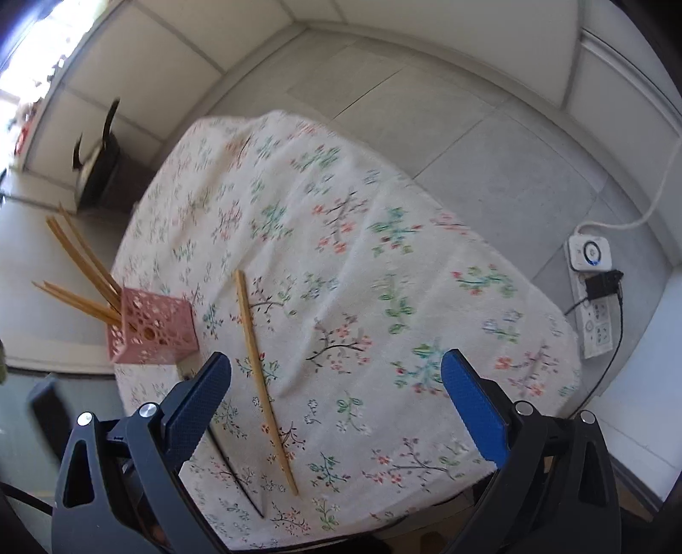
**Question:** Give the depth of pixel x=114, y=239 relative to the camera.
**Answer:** 81.3 cm

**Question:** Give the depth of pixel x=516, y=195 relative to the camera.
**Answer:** 39.3 cm

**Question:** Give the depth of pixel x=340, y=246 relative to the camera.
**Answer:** 22.2 cm

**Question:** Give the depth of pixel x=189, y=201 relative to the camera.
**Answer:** 32.5 cm

